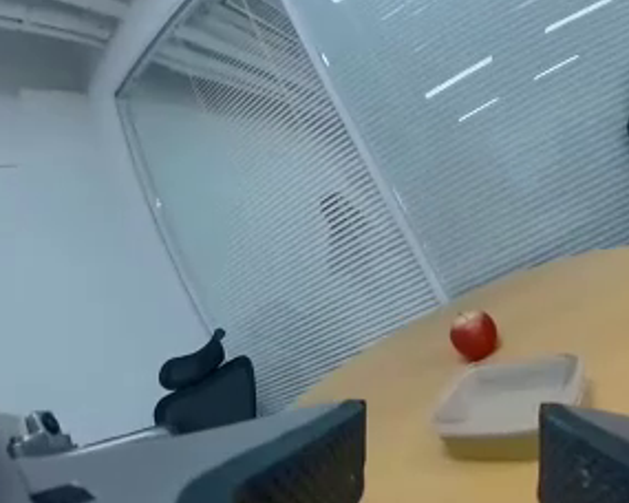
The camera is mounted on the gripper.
Query: The point at x=175, y=65 is how far from the point at x=504, y=43?
[A] 26.5 inches [B] 56.7 inches
Result: B
Query: The point at x=230, y=312 is how far from the point at x=276, y=38?
[A] 84.7 inches [B] 45.2 inches
Result: B
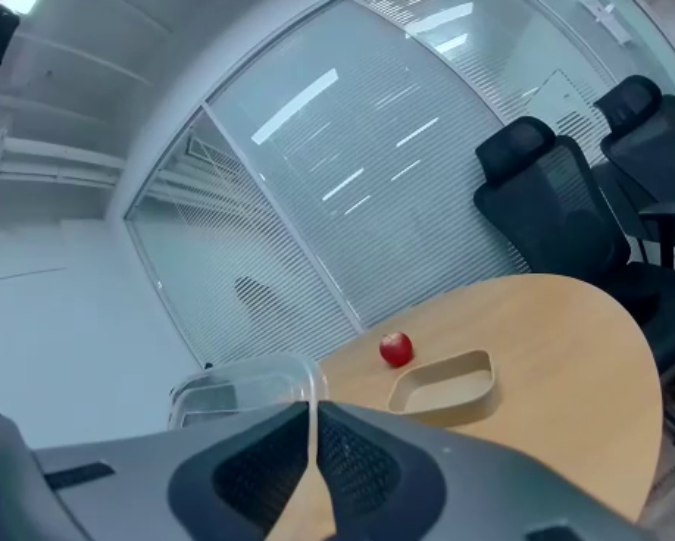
Query: The point at x=150, y=288 is how far from the point at x=211, y=318?
[A] 87.9 inches [B] 25.8 inches [C] 47.6 inches [D] 14.0 inches
Result: B
Query: The point at x=416, y=141 is how far from the point at x=486, y=413?
[A] 70.1 inches [B] 41.3 inches
Result: B
